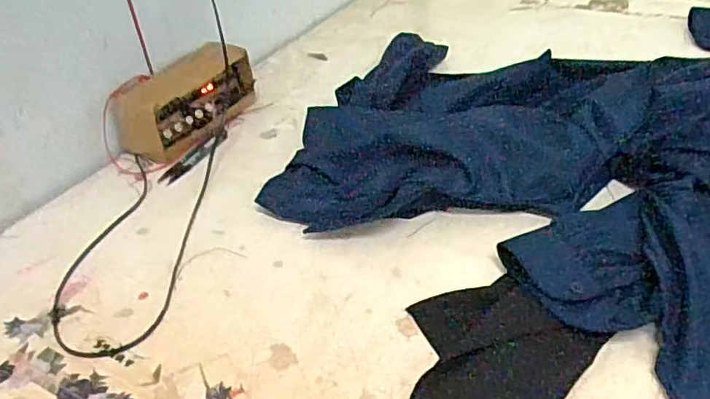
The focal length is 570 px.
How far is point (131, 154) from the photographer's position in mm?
698

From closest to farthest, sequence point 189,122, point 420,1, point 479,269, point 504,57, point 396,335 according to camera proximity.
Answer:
point 396,335
point 479,269
point 189,122
point 504,57
point 420,1

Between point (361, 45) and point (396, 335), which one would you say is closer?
point (396, 335)

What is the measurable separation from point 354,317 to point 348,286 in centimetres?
3.5

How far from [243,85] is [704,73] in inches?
21.56

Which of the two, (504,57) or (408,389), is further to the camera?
(504,57)

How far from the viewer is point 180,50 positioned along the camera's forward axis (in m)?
0.752

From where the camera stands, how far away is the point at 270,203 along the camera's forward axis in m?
0.596

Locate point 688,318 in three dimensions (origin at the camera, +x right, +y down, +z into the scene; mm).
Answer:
(251, 90, 432)

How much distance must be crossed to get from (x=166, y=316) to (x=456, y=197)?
0.959ft

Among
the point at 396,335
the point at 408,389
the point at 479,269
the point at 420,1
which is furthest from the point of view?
the point at 420,1

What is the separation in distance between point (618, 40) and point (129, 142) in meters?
0.696

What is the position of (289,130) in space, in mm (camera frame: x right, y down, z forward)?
(-85, -88, 735)

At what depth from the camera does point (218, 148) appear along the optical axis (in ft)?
2.271

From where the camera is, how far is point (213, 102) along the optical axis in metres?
0.747

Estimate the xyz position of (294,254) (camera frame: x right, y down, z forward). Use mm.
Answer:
(-58, 53, 550)

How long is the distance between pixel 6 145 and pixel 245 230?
0.263 metres

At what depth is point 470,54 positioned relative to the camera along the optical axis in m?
0.861

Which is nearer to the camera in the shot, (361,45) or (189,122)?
(189,122)

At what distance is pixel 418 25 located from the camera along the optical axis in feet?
3.232

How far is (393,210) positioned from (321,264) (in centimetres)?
9.4

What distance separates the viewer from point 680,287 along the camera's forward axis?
0.446 meters

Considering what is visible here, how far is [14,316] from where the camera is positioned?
51.4 centimetres
